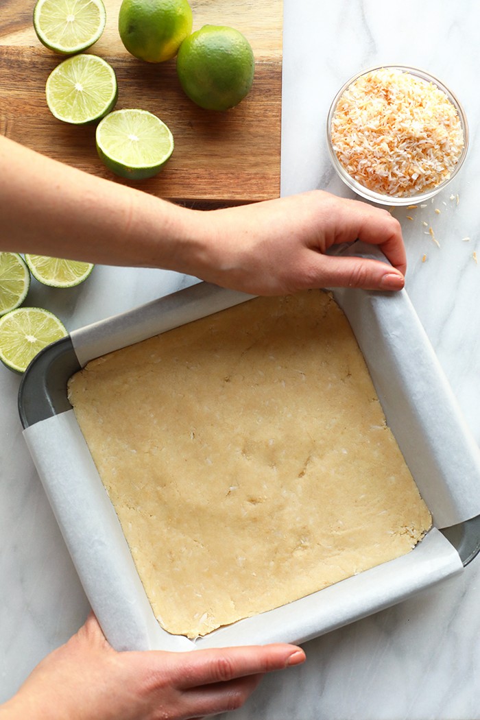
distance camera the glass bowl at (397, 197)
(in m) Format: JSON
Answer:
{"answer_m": 0.721}
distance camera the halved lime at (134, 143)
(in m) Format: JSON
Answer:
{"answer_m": 0.707}
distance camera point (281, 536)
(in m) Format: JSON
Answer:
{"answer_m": 0.705}
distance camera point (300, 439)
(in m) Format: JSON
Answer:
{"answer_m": 0.712}
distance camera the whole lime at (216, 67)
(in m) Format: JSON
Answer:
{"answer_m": 0.685}
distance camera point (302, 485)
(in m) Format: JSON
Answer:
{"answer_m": 0.709}
